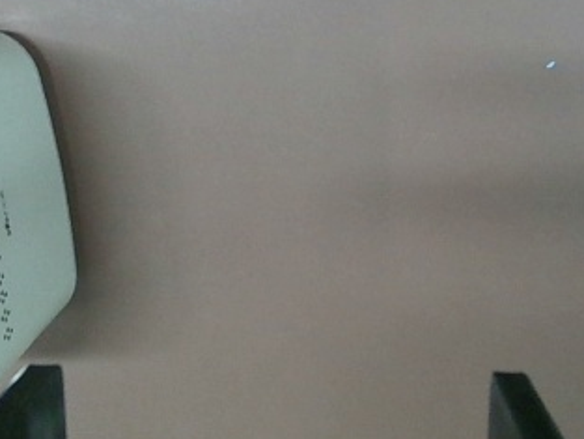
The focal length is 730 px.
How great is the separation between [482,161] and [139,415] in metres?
0.38

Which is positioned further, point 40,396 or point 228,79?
point 228,79

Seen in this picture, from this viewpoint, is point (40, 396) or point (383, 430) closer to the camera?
point (40, 396)

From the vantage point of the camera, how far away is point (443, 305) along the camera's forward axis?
631 mm

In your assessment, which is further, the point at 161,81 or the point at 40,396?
the point at 161,81

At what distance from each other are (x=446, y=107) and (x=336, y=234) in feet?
0.46

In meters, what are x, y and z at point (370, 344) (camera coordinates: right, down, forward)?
(0.069, 0.108, 0.646)

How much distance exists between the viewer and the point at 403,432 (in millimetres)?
669

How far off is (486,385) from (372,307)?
0.12m

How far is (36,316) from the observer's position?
1.802ft

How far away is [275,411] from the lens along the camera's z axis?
67.2 centimetres

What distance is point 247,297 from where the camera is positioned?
64.2 cm

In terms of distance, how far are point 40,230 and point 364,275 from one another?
265mm

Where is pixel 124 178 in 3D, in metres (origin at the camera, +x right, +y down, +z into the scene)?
(-0.141, -0.036, 0.617)

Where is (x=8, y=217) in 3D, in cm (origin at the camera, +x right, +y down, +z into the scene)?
(-19.5, -0.2, 50.9)

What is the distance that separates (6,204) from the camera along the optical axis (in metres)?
0.51

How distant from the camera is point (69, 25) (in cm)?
58.1

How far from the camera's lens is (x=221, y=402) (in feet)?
2.21

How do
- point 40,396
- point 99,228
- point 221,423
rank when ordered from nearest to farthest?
point 40,396 → point 99,228 → point 221,423

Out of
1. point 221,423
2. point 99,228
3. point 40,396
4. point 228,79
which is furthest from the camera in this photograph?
point 221,423

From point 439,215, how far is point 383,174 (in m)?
0.06

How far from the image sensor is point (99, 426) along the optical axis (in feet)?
2.26

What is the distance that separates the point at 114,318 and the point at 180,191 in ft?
0.43
